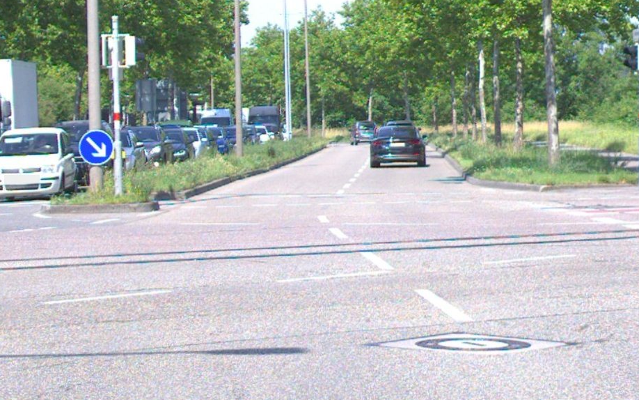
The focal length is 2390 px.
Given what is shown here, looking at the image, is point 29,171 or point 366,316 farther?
point 29,171

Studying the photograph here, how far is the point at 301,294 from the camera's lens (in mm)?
19317

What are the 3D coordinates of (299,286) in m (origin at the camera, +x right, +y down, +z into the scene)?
(-0.17, 0.72, 20.09)

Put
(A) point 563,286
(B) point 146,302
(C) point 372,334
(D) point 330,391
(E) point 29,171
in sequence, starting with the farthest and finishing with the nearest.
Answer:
(E) point 29,171 > (A) point 563,286 > (B) point 146,302 > (C) point 372,334 > (D) point 330,391

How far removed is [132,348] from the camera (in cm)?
1481

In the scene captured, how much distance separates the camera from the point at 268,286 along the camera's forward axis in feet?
66.1

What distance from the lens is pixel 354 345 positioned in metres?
14.9

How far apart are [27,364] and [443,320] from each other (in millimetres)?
3735

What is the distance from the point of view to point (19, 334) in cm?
1584

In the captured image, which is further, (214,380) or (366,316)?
(366,316)

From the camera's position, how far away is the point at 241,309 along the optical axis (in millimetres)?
17787

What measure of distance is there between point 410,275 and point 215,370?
8066 mm

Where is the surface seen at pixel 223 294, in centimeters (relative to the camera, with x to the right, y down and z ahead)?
(-77, 76, 1928)

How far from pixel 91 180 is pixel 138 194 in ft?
31.1

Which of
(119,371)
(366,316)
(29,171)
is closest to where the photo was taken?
(119,371)

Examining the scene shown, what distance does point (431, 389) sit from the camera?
12.5 m

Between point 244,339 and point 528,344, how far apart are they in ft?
5.98

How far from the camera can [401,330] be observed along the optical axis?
15804 mm

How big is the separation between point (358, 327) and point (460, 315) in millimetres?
1090

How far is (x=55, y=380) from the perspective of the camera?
13.2 meters

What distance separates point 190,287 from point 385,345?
5432 mm

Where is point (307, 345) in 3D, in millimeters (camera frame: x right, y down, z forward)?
(-74, 895, 14856)

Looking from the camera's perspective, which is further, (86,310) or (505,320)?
(86,310)
